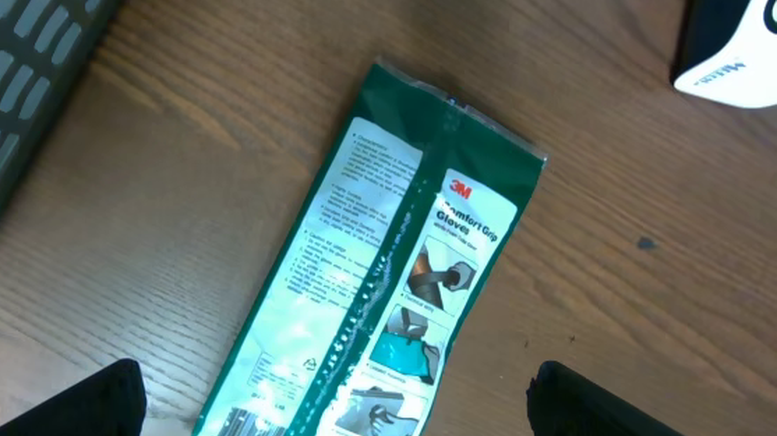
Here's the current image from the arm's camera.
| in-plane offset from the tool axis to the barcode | Left by 2.0 in, down by 6.6 in |
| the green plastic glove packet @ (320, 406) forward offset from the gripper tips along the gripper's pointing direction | 5.2 in |
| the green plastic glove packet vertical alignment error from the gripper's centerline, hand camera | Down by 6.0 in |
